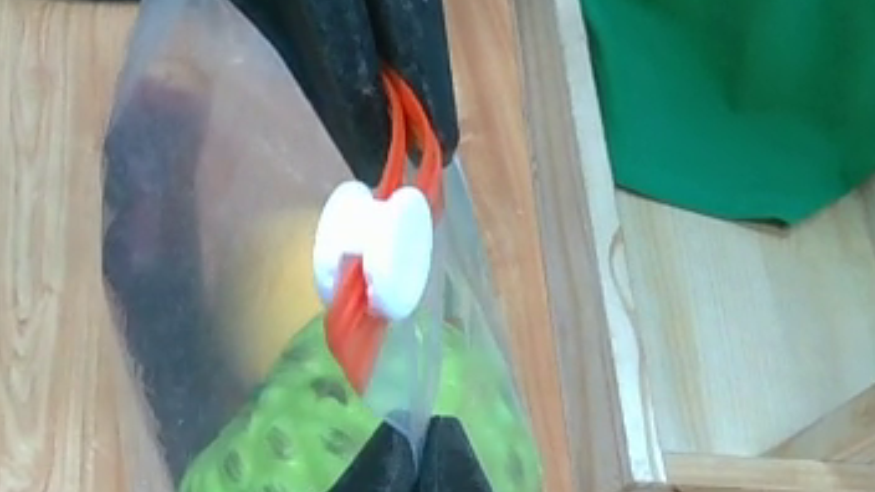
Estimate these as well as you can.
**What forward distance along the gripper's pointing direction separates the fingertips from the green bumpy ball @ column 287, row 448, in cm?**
1.1 centimetres

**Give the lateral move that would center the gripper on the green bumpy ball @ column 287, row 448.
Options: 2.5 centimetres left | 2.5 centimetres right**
2.5 centimetres left

